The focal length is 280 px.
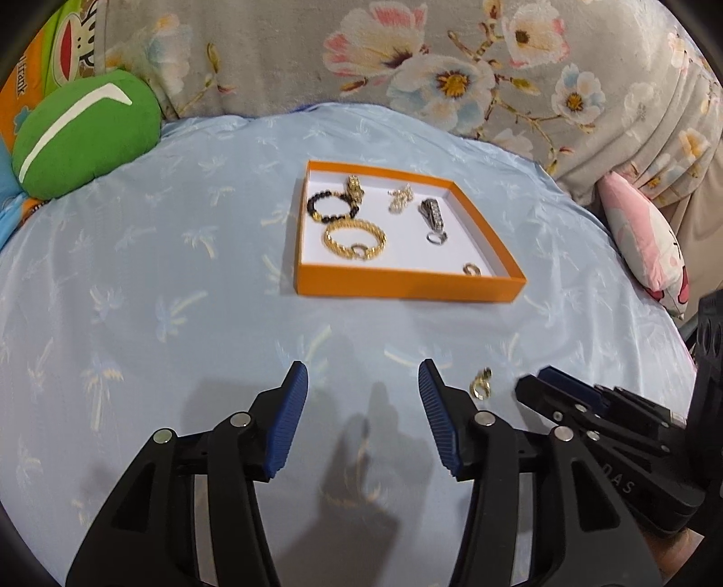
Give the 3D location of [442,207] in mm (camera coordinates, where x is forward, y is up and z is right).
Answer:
(359, 118, 111)

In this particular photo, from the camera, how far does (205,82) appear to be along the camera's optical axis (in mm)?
367

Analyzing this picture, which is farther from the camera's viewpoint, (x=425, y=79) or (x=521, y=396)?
(x=425, y=79)

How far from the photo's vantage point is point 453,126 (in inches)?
19.94

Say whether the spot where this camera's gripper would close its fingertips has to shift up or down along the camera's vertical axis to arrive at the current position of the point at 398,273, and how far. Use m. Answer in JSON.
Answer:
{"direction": "up", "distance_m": 0.049}

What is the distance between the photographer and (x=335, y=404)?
15.6 cm

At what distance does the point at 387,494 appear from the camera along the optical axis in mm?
123

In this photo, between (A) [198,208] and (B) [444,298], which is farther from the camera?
(A) [198,208]

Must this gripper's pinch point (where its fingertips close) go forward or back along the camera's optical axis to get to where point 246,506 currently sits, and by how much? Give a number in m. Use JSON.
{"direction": "back", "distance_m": 0.086}

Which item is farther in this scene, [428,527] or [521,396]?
[521,396]

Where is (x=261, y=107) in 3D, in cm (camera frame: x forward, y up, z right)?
(44.8, 37.9, -20.4)

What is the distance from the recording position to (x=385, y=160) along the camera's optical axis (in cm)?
41.9

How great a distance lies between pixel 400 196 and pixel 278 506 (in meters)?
0.338

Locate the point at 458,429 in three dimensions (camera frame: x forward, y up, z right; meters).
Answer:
(0.074, -0.041, 0.030)

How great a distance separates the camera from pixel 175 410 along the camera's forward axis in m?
0.127

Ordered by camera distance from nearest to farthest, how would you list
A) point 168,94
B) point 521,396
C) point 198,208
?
point 521,396 → point 198,208 → point 168,94

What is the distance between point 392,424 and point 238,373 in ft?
0.326

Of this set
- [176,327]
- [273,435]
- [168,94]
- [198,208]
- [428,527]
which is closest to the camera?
[273,435]

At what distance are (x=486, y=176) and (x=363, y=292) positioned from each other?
395 mm

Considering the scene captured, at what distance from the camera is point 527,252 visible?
13.01 inches

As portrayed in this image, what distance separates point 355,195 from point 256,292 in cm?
18.5

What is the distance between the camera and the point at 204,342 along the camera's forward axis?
0.163 metres

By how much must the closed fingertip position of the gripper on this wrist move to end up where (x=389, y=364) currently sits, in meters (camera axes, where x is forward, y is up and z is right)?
(0.052, -0.013, 0.019)

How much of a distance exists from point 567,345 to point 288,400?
275 mm

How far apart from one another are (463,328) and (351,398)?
0.364ft

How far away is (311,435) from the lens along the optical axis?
14.0 centimetres

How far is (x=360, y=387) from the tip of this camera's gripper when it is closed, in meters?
0.044
